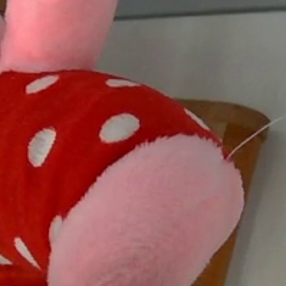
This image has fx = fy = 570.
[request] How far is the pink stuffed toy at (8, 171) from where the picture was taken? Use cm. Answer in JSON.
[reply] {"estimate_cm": 11.8}
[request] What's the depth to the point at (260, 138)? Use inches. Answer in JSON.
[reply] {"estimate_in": 12.7}
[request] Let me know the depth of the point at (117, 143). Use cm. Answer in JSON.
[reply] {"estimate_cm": 10.8}
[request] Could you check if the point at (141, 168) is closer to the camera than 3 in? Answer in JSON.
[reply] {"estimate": false}
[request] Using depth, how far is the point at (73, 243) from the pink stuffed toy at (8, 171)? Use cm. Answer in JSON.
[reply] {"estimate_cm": 3.0}
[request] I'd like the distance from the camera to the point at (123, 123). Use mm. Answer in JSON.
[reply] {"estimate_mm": 111}
